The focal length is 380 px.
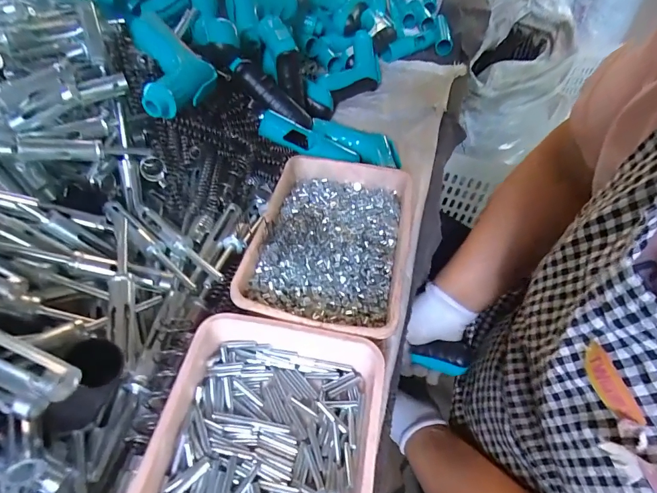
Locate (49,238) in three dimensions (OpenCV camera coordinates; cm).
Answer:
(-23.0, -0.6, 31.2)

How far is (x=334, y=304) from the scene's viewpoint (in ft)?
1.089

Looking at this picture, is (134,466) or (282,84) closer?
(134,466)

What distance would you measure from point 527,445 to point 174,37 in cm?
51.3

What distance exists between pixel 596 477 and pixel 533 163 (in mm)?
320

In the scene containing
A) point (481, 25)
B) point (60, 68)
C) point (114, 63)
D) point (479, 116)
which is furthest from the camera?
point (479, 116)

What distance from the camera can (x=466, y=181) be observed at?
1015 mm

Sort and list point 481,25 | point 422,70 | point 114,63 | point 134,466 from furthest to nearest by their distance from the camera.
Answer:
point 481,25
point 422,70
point 114,63
point 134,466

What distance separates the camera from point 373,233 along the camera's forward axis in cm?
37.8

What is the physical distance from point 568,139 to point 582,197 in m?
0.075

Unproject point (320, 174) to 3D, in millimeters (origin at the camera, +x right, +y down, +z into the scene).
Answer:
(-9, -82, 431)

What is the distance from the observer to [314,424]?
27.7 cm

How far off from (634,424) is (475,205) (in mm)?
911

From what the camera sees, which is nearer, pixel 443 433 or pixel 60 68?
pixel 60 68

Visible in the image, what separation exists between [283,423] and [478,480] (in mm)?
215

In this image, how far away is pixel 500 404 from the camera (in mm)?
376

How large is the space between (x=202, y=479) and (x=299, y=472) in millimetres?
62

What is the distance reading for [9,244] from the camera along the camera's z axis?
0.293 meters

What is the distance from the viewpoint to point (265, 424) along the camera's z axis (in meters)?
0.273

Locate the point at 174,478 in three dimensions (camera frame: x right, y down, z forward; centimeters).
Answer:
(-9.7, 14.7, 24.0)

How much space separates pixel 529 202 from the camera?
0.444 meters

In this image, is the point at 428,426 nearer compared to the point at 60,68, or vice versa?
the point at 60,68

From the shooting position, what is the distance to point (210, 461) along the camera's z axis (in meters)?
0.250
